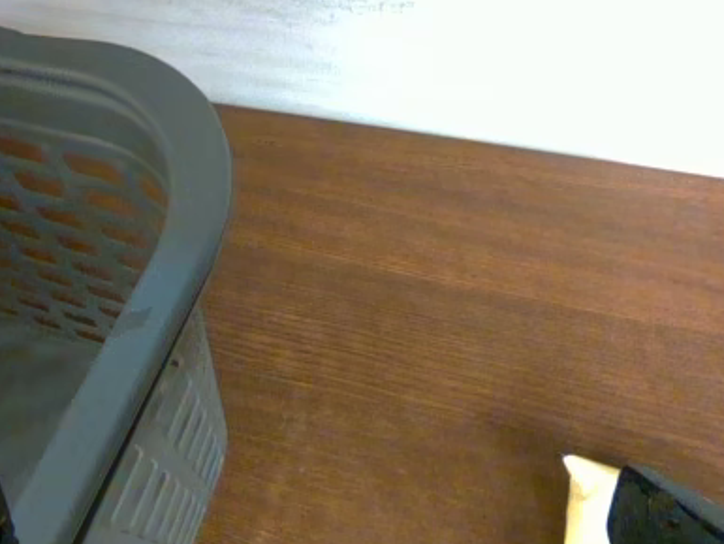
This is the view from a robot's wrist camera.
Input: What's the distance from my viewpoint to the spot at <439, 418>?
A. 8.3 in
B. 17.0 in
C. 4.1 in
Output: B.
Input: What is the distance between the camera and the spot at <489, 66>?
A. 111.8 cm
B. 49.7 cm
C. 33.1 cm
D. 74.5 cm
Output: B.
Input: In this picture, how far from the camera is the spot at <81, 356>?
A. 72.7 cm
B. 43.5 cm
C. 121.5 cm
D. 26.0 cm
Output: B.
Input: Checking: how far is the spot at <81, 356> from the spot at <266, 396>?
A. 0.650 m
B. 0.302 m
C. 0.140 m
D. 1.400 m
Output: C.
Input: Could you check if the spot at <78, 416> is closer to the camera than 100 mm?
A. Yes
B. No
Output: B.
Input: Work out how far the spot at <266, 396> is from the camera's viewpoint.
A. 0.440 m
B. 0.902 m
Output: A.
